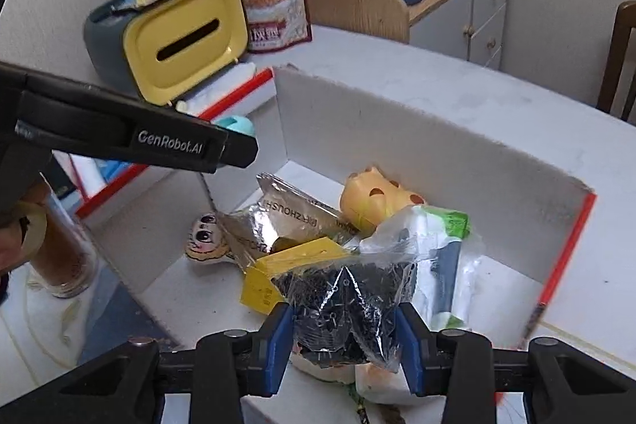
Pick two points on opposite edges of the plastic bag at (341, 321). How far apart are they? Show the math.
Actual span ≈ 3.5 cm
Edges: (339, 365), (346, 257)
Span in pixels = √((346 − 339)² + (365 − 257)²) = 108 px
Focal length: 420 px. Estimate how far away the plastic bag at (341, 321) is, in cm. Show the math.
Distance = focal length × actual span / span in pixels = 420 × 3.5 / 108 = 13.6 cm
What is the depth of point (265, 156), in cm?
39.6
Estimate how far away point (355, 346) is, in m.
0.126
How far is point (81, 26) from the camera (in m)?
0.487
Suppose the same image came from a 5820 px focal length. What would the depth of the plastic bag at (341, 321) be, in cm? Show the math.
Distance = focal length × actual span / span in pixels = 5820 × 3.5 / 108 = 188.6 cm
